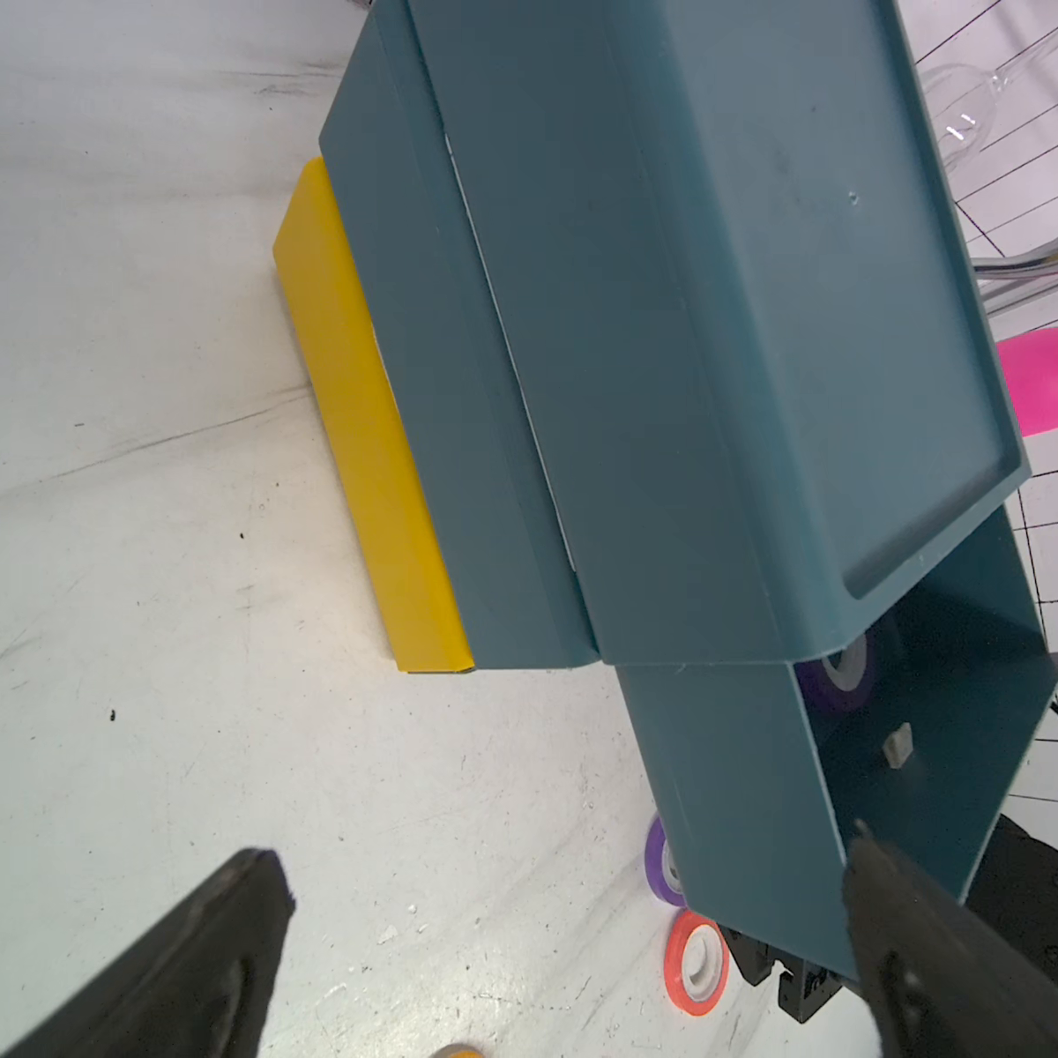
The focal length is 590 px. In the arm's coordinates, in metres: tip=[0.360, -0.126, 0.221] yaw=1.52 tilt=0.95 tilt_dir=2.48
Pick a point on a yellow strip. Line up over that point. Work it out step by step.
Yellow strip: pixel (315, 255)
Where the gripper would land: (235, 764)
Gap right in the picture ≈ -0.008 m, ignoring height (the point only appears right of the landing spot because of the viewpoint)
Gap up in the picture ≈ 0.189 m
Picture right, in the arm's axes = (cos(yaw), sin(yaw)) = (cos(1.52), sin(1.52)) = (0.051, 0.999)
Picture up, in the arm's axes = (-sin(yaw), cos(yaw)) = (-0.999, 0.051)
Move = gap right · picture right + gap up · picture up = -0.008 · (0.051, 0.999) + 0.189 · (-0.999, 0.051) = (-0.189, 0.002) m
Target = tip + move = (0.360, -0.126) + (-0.189, 0.002) = (0.171, -0.124) m
Distance to move = √((-0.189)² + 0.002²) = 0.189 m
Lined up before the move (within 0.02 m)? 0.189 ≥ 0.02, so no
